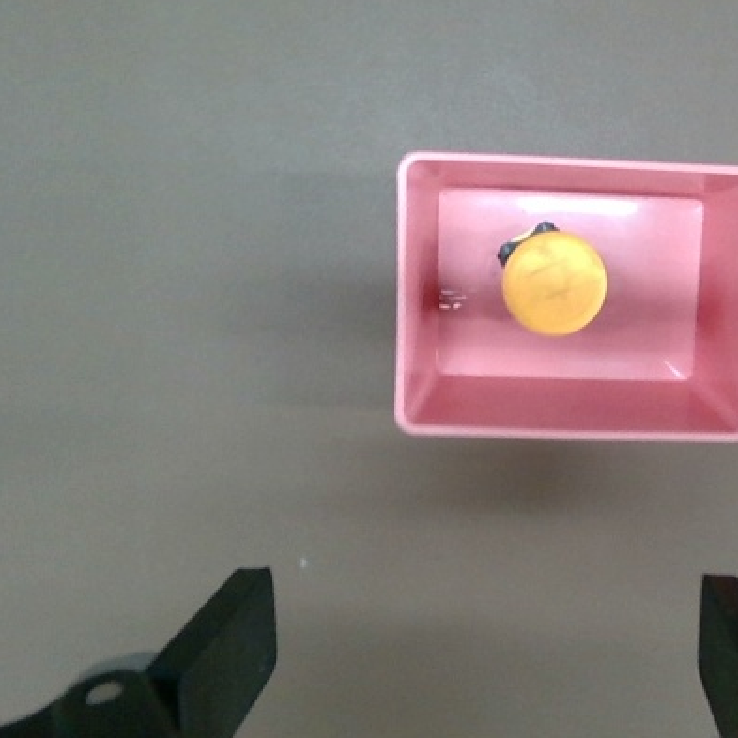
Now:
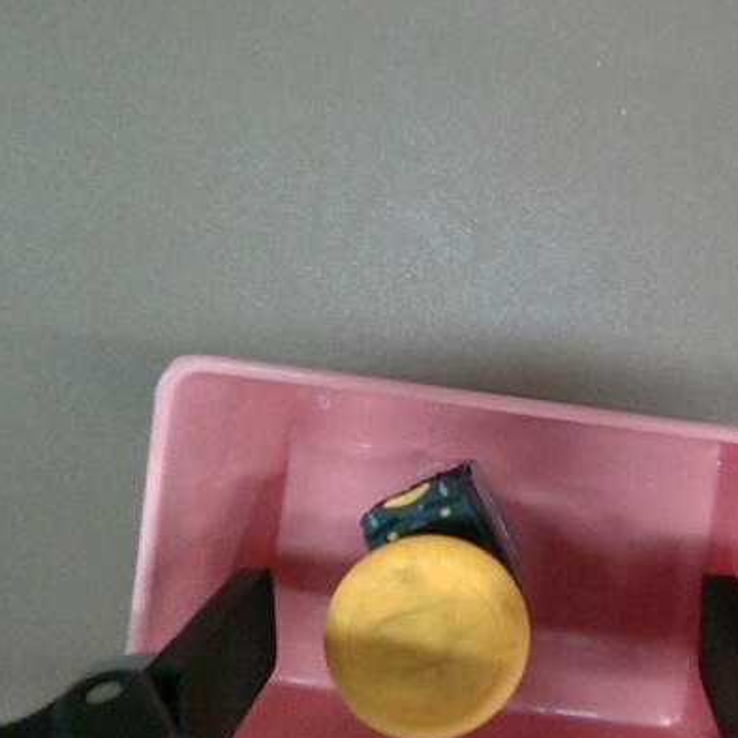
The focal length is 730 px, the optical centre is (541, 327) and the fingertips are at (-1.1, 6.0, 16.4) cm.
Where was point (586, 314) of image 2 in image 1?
[611, 127]
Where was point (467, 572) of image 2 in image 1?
[573, 245]
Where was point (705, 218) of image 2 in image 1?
[682, 58]
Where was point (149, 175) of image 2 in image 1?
[326, 65]
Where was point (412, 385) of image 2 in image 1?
[529, 156]
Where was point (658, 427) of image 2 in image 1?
[665, 167]
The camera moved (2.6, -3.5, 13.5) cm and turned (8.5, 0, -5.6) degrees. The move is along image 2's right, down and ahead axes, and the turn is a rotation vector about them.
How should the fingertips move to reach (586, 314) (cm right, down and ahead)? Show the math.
Match in image 1: (611, 127)
Lens distortion: small
Corrected for the turn = (611, 127) rotated by (-8.5, 0, 5.6) degrees = (622, 247)
Parallax in y = 247 - 314 = -67 px
Pixels from centre = 247 - 327 = -80 px
Depth = (focal length · move down - pixels from centre · move ahead) / parallax = (730 · (-3.5) - (-80) · 13.5) / (-67) = (-2555 - (-1080)) / (-67) = -1475 / (-67) = 22.0 cm
Right of the camera = (x - centre x) · depth / focal length = (586 - 541) · 22.0 / 730 = 1.4 cm
Down from the camera = (y - centre y) · depth / focal length = (314 - 327) · 22.0 / 730 = -0.4 cm
Offset = (right, down, depth) - fingertips = (1.4, -0.4, 22.0) - (-1.1, 6.0, 16.4) = (2.5, -6.4, 5.6) cm
If I closed now, would that point be between the fingertips? no
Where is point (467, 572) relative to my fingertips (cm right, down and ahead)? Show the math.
Match in image 1: (573, 245)
Lens distortion: small
Corrected for the turn = (573, 245) rotated by (-8.5, 0, 5.6) degrees = (575, 357)
Parallax in y = 357 - 572 = -215 px
Pixels from centre = 357 - 327 = 30 px
Depth = (focal length · move down - pixels from centre · move ahead) / parallax = (730 · (-3.5) - 30 · 13.5) / (-215) = (-2555 - 405) / (-215) = -2960 / (-215) = 13.8 cm
Right of the camera = (x - centre x) · depth / focal length = (467 - 541) · 13.8 / 730 = -1.4 cm
Down from the camera = (y - centre y) · depth / focal length = (572 - 327) · 13.8 / 730 = 4.6 cm
Offset = (right, down, depth) - fingertips = (-1.4, 4.6, 13.8) - (-1.1, 6.0, 16.4) = (-0.3, -1.4, -2.6) cm
If I closed now, would that point be between the fingertips? maybe
